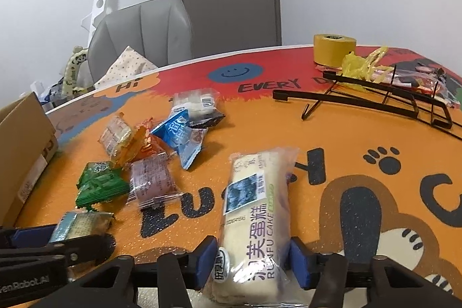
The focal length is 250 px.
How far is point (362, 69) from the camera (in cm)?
32.4
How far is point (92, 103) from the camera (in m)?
0.400
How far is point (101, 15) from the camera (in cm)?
120.9
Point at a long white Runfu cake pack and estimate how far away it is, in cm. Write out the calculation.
Pixel: (255, 209)
Edges: (222, 221), (290, 231)
Size in the image = sqrt((290 - 222)**2 + (231 - 221)**2) = 69 px
Actual size ~ 4.0 cm
Distance = focal length * actual size / size in the image = 250 * 4.0 / 69 = 14.5 cm
